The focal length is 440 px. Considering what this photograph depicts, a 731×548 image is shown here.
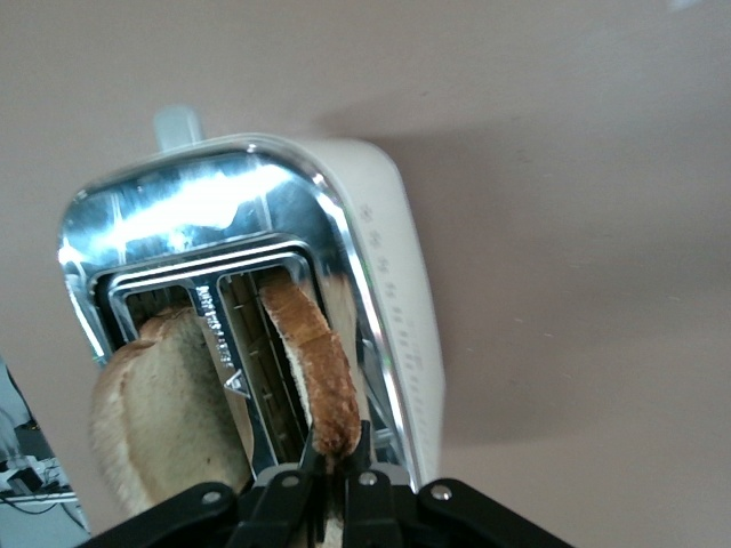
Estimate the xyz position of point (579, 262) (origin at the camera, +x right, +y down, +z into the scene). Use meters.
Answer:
(0.162, -0.013, 0.339)

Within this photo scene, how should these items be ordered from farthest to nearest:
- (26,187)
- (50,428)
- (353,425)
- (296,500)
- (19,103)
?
(50,428) > (26,187) > (19,103) > (353,425) > (296,500)

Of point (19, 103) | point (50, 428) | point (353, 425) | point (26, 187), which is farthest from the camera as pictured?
point (50, 428)

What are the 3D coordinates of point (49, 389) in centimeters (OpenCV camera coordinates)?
(-35.1, 12.2, 48.1)

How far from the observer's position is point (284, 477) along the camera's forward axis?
11.8 centimetres

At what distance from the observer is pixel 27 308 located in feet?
1.485

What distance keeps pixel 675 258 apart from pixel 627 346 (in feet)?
0.252

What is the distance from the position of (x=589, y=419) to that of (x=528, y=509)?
11.2 cm

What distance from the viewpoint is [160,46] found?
349mm

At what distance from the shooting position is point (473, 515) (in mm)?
100

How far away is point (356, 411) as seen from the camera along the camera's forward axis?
0.142 meters

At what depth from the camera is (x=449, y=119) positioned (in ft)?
1.071

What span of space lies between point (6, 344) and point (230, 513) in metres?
0.510

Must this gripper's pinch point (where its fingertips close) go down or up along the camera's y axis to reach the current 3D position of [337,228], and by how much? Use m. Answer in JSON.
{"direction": "up", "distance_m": 0.082}

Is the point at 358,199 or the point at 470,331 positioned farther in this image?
the point at 470,331

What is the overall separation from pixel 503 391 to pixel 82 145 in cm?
42.6

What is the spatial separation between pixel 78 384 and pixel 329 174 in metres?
0.442

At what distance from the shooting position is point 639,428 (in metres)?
0.370

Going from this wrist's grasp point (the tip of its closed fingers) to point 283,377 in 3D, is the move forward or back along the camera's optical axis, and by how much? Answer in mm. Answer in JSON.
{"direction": "forward", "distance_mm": 59}

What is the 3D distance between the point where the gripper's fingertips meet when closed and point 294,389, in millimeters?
69

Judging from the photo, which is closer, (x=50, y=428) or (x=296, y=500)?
(x=296, y=500)

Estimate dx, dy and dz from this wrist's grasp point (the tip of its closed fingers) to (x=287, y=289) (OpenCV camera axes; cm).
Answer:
(-2.3, -5.8, 1.6)

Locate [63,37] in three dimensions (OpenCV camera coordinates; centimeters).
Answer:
(-25.1, -19.9, 36.1)

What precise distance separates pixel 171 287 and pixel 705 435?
420 millimetres

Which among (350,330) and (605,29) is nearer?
(350,330)

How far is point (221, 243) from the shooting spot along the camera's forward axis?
0.187m

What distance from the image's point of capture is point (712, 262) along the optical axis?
322 mm
